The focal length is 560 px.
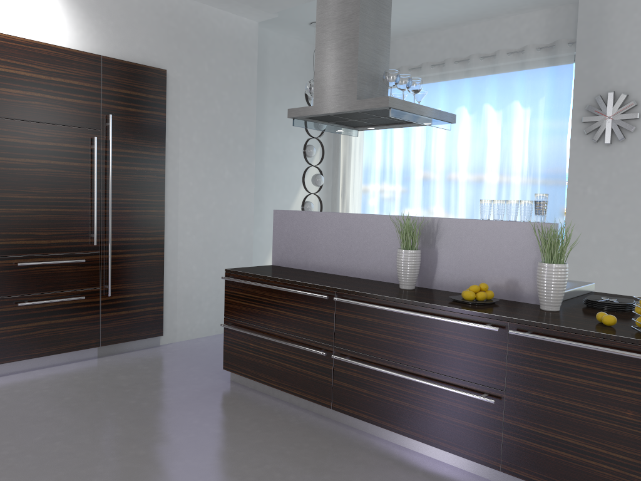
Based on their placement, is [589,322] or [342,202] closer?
[589,322]

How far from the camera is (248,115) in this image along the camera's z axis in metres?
5.72

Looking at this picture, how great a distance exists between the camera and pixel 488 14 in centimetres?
613

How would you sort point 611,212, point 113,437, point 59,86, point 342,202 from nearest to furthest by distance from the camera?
point 113,437 < point 59,86 < point 611,212 < point 342,202

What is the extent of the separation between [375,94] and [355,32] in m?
0.46

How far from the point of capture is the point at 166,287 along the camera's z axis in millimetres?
5154

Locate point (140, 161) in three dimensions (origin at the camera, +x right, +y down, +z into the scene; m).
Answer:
(-1.56, -0.68, 4.81)

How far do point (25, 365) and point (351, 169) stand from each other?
4.78 meters

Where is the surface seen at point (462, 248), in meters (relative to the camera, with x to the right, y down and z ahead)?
(0.85, 0.05, 3.33)

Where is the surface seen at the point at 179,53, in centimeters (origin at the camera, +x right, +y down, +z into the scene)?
(-129, -171, 508)

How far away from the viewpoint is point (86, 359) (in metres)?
4.63

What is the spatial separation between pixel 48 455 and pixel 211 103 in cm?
350

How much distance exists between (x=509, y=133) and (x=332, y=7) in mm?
2959

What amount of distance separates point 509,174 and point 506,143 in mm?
343

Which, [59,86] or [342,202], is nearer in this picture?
[59,86]

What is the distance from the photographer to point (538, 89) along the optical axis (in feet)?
19.5

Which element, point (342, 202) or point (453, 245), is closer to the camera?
point (453, 245)

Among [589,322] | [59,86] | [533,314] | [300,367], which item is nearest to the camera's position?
[589,322]

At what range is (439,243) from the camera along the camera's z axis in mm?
3438

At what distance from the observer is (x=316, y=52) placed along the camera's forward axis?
4173 mm

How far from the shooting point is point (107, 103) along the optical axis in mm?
4558

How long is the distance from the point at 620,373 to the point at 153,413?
267 centimetres

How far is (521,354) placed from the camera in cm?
262
